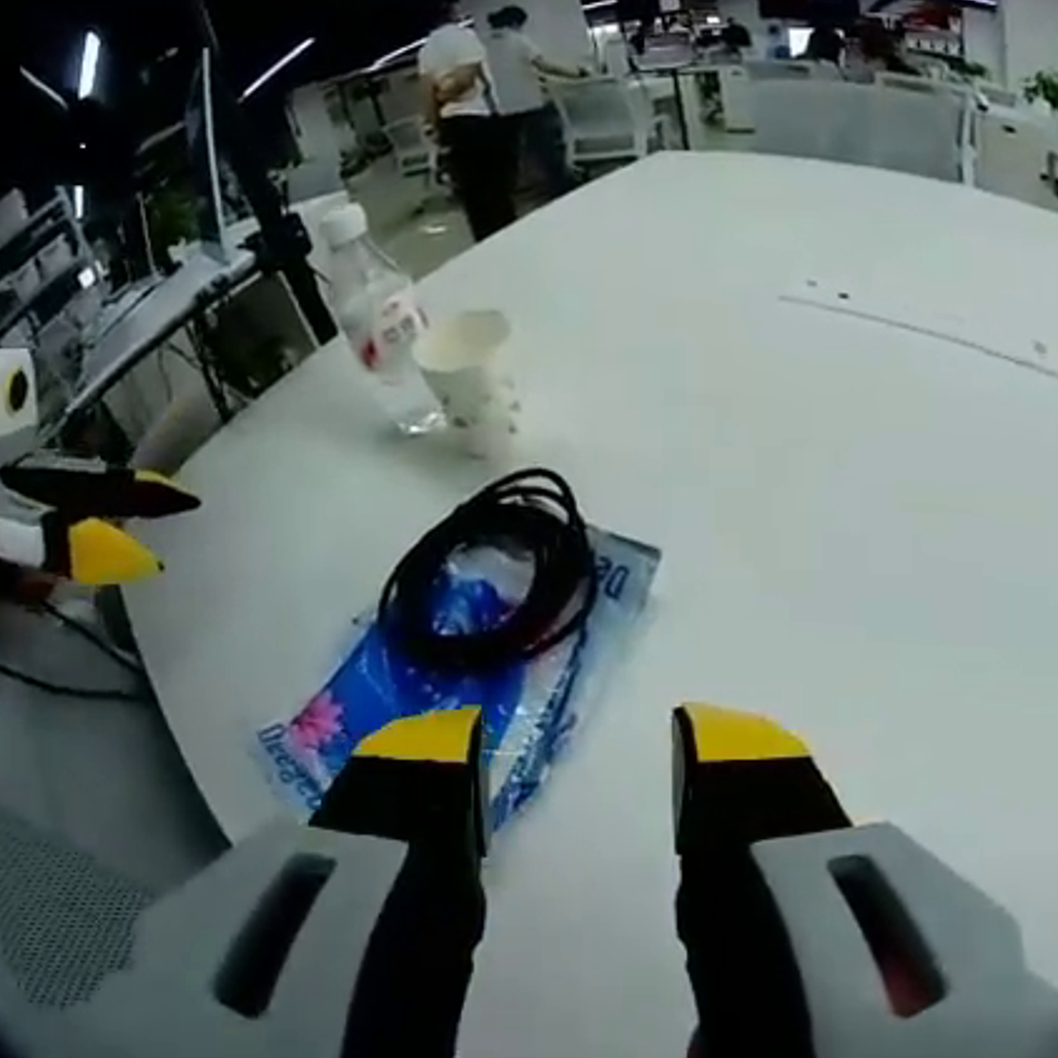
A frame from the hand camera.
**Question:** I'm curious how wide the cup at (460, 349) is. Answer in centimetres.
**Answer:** 4.8cm

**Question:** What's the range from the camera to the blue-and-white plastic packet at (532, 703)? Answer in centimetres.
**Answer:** 21.0cm

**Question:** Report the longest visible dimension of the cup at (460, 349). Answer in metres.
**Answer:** 0.094m

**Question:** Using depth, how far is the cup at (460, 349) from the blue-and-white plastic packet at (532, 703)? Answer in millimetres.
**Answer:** 220mm

